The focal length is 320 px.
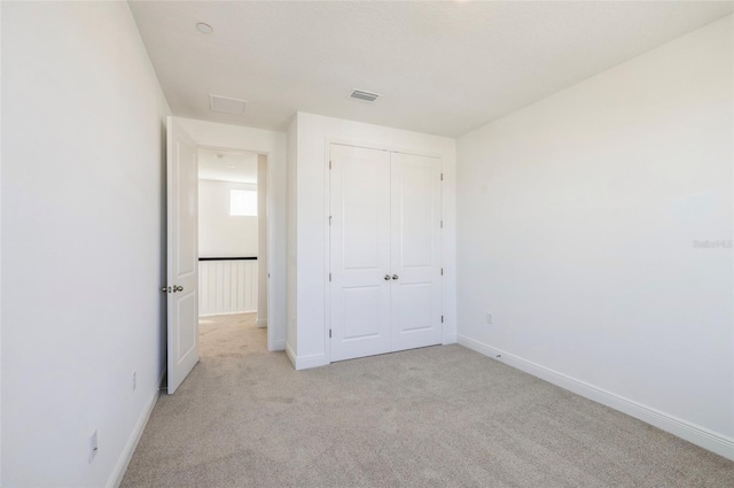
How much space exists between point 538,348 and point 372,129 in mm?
2850

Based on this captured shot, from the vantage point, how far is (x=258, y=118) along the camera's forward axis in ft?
11.2

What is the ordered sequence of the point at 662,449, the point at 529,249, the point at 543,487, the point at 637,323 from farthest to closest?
1. the point at 529,249
2. the point at 637,323
3. the point at 662,449
4. the point at 543,487

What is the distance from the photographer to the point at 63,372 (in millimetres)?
1149

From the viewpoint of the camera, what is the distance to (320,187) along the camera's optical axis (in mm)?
3354

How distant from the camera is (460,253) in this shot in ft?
13.3

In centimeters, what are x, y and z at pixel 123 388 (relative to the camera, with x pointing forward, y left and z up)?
(180, 138, -82)

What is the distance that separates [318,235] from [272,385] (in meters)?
1.47

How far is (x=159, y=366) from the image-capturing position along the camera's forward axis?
2791 millimetres

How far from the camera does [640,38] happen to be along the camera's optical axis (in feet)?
6.88

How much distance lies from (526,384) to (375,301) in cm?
166

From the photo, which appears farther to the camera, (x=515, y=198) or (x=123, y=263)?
(x=515, y=198)

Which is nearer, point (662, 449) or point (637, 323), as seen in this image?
point (662, 449)

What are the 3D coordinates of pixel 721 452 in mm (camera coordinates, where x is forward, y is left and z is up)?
(1905, -2124, -1249)

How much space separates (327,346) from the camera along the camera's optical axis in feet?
11.1

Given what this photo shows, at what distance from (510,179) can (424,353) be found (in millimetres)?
2145

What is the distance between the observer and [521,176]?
323cm

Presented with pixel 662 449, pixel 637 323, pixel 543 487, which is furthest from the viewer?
pixel 637 323

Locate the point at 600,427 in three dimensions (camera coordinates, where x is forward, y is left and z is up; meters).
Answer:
(2.19, -1.61, -1.26)

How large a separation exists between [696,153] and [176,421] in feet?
12.9

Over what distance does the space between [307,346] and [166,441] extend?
1.43 meters

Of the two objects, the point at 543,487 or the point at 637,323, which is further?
the point at 637,323

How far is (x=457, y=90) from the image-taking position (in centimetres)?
280
